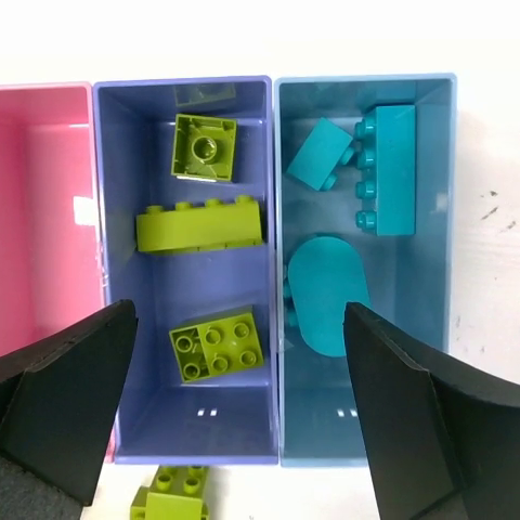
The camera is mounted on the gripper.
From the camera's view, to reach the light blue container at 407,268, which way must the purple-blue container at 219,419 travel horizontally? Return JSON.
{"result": "right"}

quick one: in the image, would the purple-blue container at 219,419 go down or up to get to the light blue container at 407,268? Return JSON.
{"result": "up"}

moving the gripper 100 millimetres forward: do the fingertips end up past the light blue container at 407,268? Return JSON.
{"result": true}

